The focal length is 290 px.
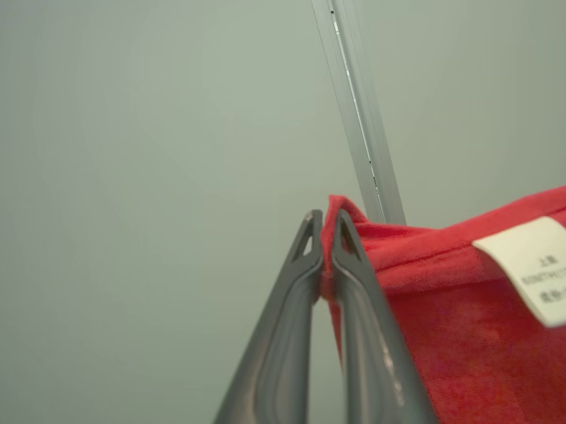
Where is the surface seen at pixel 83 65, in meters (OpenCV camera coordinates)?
(-0.307, -0.226, 0.457)

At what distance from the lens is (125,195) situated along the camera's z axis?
19.02 inches

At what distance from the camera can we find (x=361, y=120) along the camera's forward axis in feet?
1.554

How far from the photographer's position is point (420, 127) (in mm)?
471

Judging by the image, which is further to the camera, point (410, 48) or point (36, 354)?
point (36, 354)

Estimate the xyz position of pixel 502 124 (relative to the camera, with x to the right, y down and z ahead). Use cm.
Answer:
(39.3, -15.8, 46.5)

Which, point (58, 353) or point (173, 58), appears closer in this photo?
point (173, 58)

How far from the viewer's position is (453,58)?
45.1 centimetres

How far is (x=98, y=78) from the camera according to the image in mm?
460

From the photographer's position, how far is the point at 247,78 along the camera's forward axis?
0.466 meters

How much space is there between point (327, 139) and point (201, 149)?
208mm

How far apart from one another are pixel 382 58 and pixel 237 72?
0.798ft

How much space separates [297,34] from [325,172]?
23.1 centimetres

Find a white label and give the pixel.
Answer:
(552, 271)

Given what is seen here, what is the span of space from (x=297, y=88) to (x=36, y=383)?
66.3 cm

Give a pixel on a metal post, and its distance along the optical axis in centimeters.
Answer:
(361, 118), 47.3 centimeters

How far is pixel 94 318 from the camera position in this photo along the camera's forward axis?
1.663ft

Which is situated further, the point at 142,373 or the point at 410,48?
the point at 142,373

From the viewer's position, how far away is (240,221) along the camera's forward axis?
0.492 meters

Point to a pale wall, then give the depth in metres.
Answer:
(115,146), 0.475 metres
